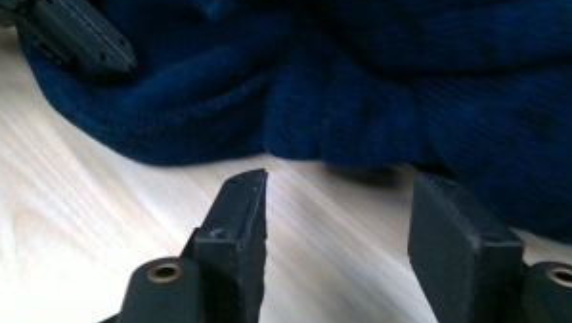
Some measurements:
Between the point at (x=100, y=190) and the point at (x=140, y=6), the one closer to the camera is the point at (x=100, y=190).
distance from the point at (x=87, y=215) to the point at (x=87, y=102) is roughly 47 millimeters
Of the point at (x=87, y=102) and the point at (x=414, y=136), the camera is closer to the point at (x=414, y=136).
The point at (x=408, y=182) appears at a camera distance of 149 millimeters.
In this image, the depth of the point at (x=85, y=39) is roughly 171 millimeters.
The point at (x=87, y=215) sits 161 millimeters from the camera.
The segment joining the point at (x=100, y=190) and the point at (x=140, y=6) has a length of 88 millimeters.
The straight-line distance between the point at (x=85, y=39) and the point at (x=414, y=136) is 135 millimeters.
